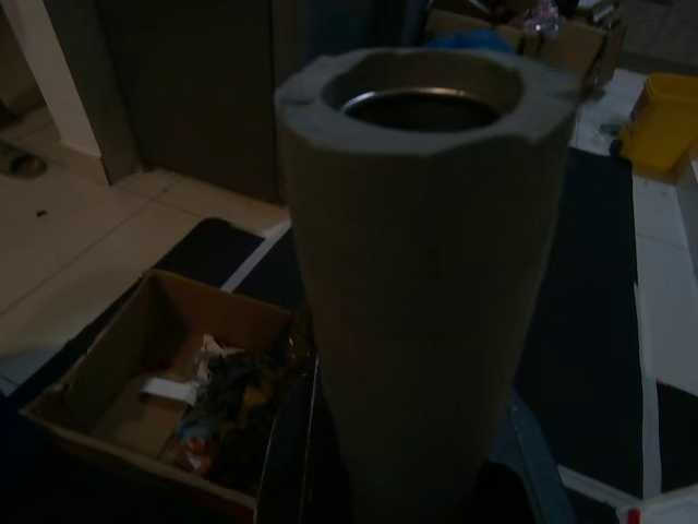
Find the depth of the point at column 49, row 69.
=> 1041mm
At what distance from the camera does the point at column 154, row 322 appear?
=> 818mm
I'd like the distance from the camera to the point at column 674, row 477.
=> 759mm
